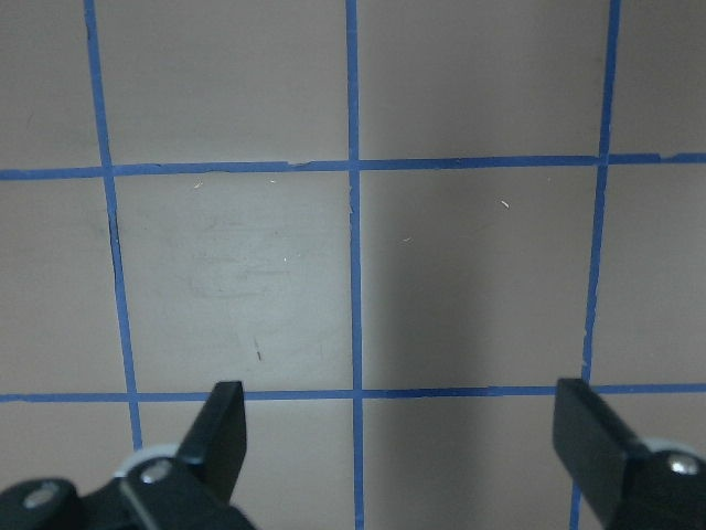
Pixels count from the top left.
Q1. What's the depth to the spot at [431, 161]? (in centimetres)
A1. Approx. 49.6 centimetres.

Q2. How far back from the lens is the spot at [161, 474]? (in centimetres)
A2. Approx. 9.8 centimetres.

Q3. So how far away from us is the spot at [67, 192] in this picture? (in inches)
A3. Approx. 19.8 inches.

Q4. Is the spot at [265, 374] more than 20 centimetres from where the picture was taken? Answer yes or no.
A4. Yes.

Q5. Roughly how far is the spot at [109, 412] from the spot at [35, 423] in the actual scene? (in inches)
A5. Approx. 3.3 inches.

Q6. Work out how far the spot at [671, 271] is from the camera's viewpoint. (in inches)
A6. Approx. 20.4 inches.

